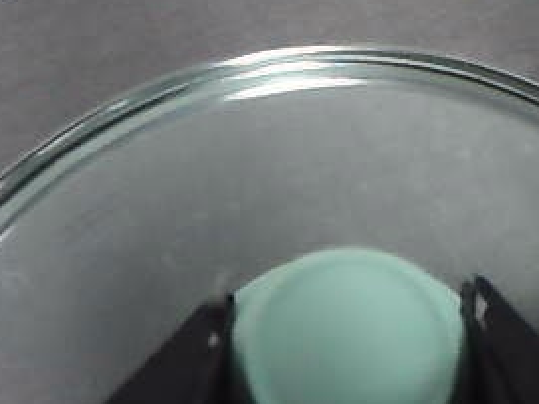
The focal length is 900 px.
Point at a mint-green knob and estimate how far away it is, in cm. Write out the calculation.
Pixel: (345, 335)
Opposite edges: (234, 379), (460, 379)
Span in pixels = 460 - 234 = 226 px
Actual span ≈ 2.6 cm
Depth = focal length × actual span / span in pixels = 900 × 2.6 / 226 = 10.4 cm
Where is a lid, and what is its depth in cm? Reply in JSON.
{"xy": [230, 169], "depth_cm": 17.3}
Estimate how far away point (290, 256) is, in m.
0.17
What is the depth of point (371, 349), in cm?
10.8
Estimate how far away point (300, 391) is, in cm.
10.4
